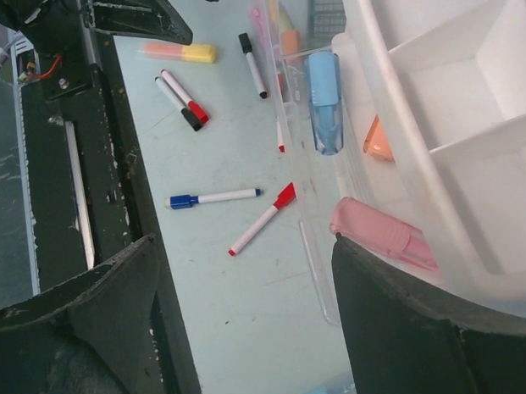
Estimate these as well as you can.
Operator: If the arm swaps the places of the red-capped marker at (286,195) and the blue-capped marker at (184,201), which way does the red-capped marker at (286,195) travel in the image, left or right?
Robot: left
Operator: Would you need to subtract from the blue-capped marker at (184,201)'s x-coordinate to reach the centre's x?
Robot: no
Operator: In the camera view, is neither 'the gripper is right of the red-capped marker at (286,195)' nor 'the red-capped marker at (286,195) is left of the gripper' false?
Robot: no
